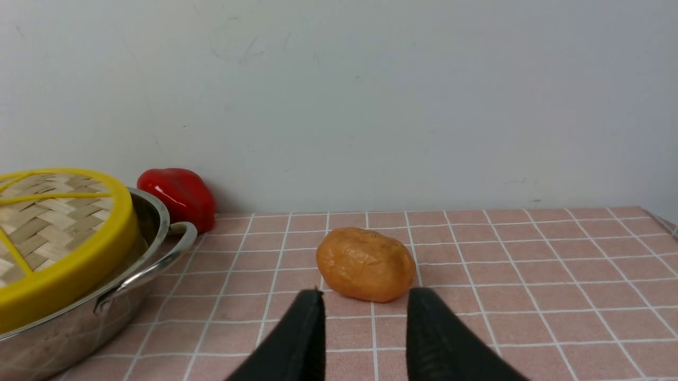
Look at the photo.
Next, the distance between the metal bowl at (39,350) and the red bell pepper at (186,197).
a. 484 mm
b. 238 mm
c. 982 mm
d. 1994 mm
b
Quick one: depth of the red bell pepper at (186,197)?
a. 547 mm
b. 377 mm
a
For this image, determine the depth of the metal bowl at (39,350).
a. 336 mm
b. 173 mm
a
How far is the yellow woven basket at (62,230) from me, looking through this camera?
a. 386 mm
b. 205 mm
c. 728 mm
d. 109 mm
a
